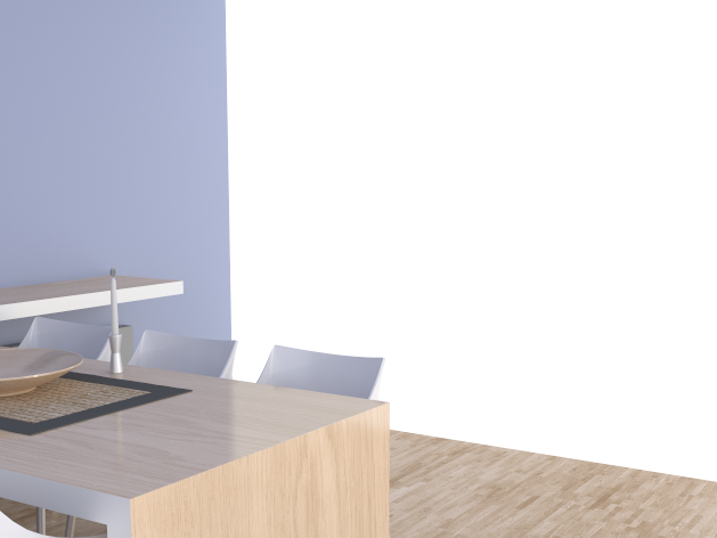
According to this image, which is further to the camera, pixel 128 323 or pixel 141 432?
pixel 128 323

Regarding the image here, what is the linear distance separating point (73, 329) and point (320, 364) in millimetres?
1184

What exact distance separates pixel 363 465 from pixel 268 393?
0.39m

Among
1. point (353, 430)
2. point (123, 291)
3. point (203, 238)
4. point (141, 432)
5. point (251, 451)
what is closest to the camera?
point (251, 451)

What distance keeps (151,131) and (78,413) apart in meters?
2.78

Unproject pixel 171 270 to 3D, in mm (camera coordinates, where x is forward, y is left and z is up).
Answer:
(5461, 998, -12)

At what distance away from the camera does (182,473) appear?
2212mm

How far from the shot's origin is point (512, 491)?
14.1ft

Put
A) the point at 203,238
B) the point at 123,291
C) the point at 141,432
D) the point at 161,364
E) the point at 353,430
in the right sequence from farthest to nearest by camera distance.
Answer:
the point at 203,238, the point at 123,291, the point at 161,364, the point at 353,430, the point at 141,432

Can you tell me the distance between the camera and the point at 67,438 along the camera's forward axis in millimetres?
2510

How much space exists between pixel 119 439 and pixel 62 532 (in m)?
1.58

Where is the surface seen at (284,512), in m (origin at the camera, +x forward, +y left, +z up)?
(2.48, 0.18, -0.60)

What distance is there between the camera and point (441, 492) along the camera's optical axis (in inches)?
169

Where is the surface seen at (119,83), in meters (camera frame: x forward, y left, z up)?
(5.09, 1.18, 0.91)

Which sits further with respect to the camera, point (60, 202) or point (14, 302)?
point (60, 202)

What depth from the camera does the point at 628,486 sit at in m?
4.36

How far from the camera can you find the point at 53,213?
4.79 meters

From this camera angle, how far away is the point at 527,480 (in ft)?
14.6

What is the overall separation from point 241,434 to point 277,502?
0.64ft

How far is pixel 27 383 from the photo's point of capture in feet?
9.48

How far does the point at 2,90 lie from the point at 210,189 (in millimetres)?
1409

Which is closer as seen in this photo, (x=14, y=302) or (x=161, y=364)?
(x=161, y=364)

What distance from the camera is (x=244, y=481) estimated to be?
2346mm
